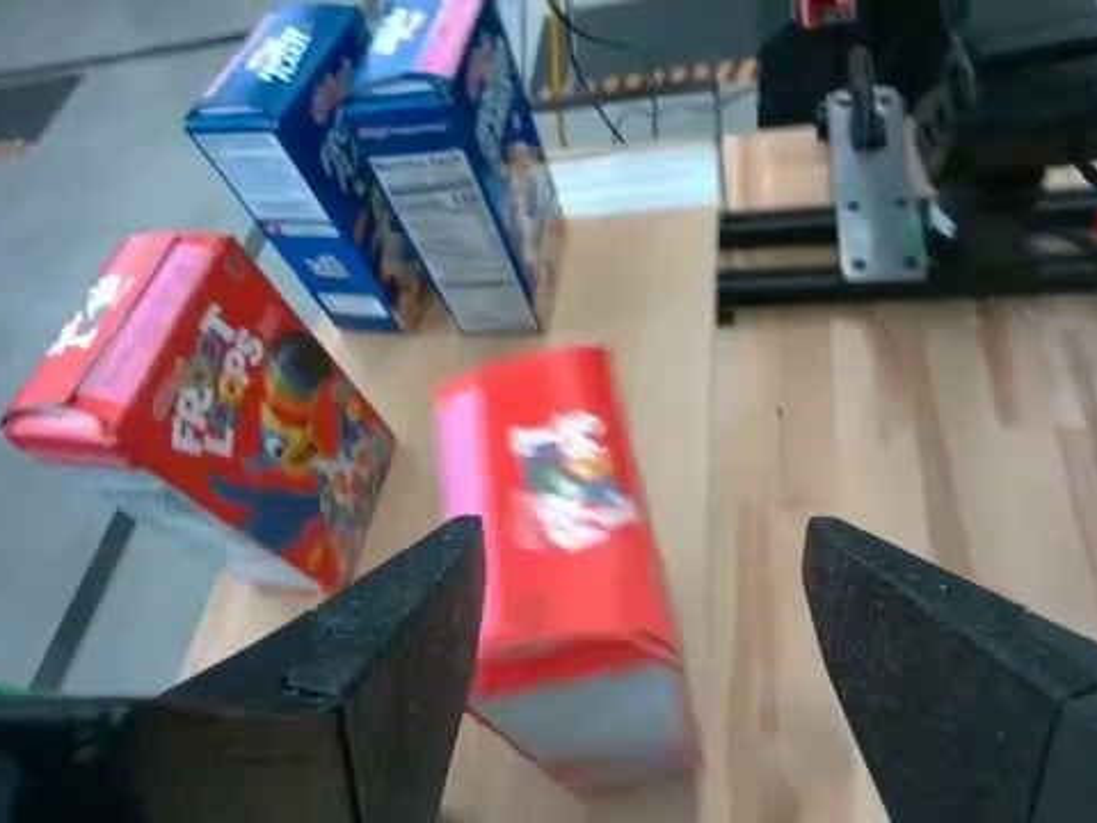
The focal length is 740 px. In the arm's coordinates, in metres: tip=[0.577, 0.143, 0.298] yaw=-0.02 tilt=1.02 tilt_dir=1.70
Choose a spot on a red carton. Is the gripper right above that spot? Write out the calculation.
Red carton: at (190, 398)
Spot straight below the gripper: (672, 614)
Error right in the image ≈ -0.132 m
Error up in the image ≈ 0.080 m
Image right, in the arm's axes = (cos(yaw), sin(yaw)) = (cos(-0.02), sin(-0.02)) = (1.000, -0.020)
Image up, in the arm's axes = (-sin(yaw), cos(yaw)) = (0.020, 1.000)
Move = error right × image right + error up × image up = -0.132 × (1.000, -0.020) + 0.080 × (0.020, 1.000) = (-0.130, 0.083) m
Target = tip + move = (0.577, 0.143) + (-0.130, 0.083) = (0.447, 0.226) m
Distance to move = √((-0.130)² + 0.083²) = 0.154 m
Lined up (within 0.02 m)? 0.154 ≥ 0.02, so no
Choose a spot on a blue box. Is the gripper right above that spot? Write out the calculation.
Blue box: at (439, 115)
Spot straight below the gripper: (672, 614)
Error right in the image ≈ -0.061 m
Error up in the image ≈ 0.174 m
Image right, in the arm's axes = (cos(yaw), sin(yaw)) = (cos(-0.02), sin(-0.02)) = (1.000, -0.020)
Image up, in the arm's axes = (-sin(yaw), cos(yaw)) = (0.020, 1.000)
Move = error right × image right + error up × image up = -0.061 × (1.000, -0.020) + 0.174 × (0.020, 1.000) = (-0.058, 0.175) m
Target = tip + move = (0.577, 0.143) + (-0.058, 0.175) = (0.519, 0.318) m
Distance to move = √((-0.058)² + 0.175²) = 0.184 m
Lined up (within 0.02 m)? 0.184 ≥ 0.02, so no
